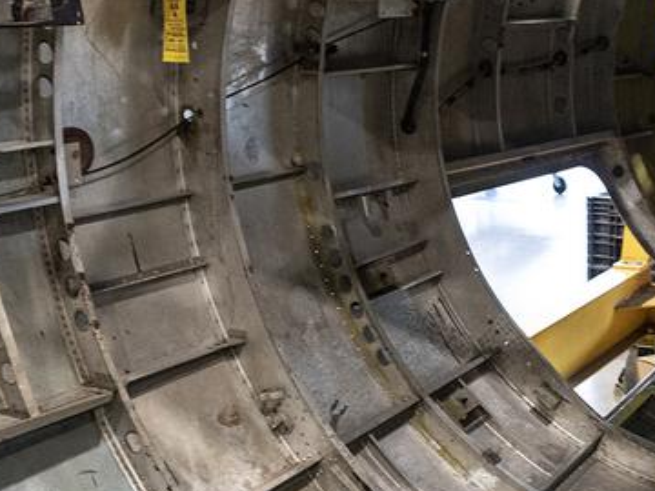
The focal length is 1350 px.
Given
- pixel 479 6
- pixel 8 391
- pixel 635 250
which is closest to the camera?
pixel 8 391

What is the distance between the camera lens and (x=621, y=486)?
6.29 meters

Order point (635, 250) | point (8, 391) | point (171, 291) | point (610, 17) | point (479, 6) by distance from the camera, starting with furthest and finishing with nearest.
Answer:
point (635, 250) → point (610, 17) → point (479, 6) → point (171, 291) → point (8, 391)

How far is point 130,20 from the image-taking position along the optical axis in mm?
5144

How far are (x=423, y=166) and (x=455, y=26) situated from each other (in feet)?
2.91

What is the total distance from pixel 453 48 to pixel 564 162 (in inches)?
60.0

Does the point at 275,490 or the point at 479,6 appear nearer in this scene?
the point at 275,490

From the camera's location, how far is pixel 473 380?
6552 mm

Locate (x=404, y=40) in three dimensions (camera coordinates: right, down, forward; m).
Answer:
(0.37, -0.97, 6.47)

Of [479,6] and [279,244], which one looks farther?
[479,6]

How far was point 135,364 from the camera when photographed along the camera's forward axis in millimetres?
5197

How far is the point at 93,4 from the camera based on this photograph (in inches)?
197

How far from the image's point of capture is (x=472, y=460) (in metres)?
6.06

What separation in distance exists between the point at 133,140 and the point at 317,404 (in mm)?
1305

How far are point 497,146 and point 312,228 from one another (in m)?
1.88

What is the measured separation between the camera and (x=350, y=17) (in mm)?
6062

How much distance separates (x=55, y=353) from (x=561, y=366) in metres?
6.78

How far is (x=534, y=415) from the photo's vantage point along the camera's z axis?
6538mm

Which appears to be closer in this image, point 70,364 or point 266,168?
point 70,364

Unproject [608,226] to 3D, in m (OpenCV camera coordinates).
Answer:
(3.10, -0.22, 14.69)

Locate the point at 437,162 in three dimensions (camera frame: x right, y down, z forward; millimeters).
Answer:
(541, -406, 6631)

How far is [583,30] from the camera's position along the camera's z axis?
833 cm

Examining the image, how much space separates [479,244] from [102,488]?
14.9 meters
